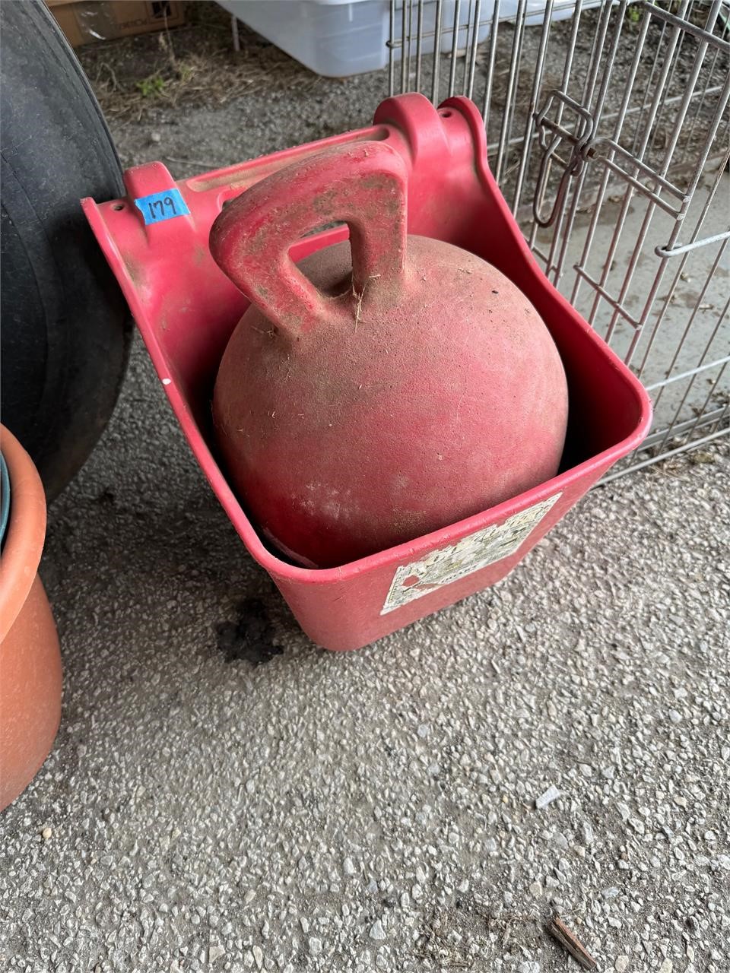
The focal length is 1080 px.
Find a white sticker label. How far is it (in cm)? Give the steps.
Pixel: (464, 556)
Endpoints: (381, 612), (560, 496)
Size in the image = sqrt((560 - 381)^2 + (612 - 496)^2) = 213 px
True size: about 15.6 cm
Depth = focal length * true size / size in the image = 1080 * 15.6 / 213 = 79.1 cm
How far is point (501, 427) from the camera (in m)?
0.748
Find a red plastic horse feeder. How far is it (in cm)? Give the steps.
Pixel: (216, 309)
Endpoints: (158, 164), (535, 542)
Size in the image = sqrt((535 - 158)^2 + (542 - 164)^2) = 534 px
True size: about 41.0 cm
Depth = focal length * true size / size in the image = 1080 * 41.0 / 534 = 82.9 cm
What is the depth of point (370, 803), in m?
0.867
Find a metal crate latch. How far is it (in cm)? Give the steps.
Pixel: (551, 148)
Endpoints: (544, 226), (570, 97)
Size in the image = sqrt((570 - 544)^2 + (226 - 97)^2) = 132 px
True size: about 10.8 cm
Depth = focal length * true size / size in the image = 1080 * 10.8 / 132 = 88.4 cm
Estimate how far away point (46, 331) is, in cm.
87.4
